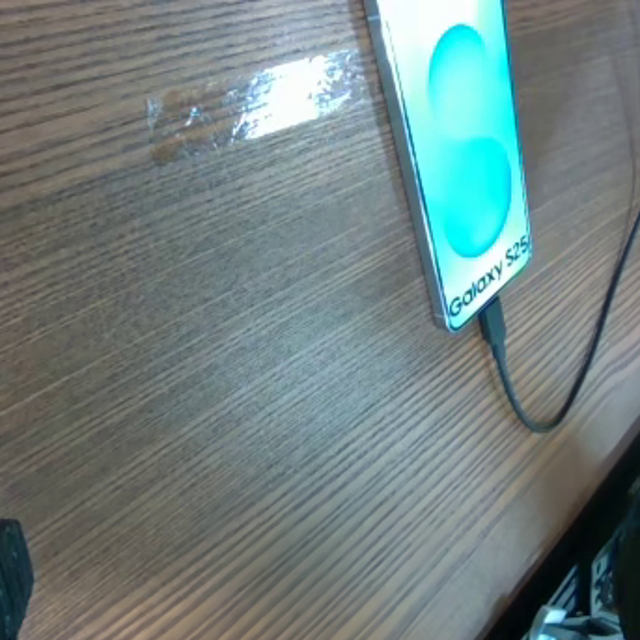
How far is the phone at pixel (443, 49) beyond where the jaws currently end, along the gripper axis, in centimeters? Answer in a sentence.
Moving straight along its axis, the tool tip reaches the level of the phone at pixel (443, 49) after 17.6 cm.
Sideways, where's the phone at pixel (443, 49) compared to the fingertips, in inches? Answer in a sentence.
Measured sideways from the fingers, the position of the phone at pixel (443, 49) is 1.7 in right.
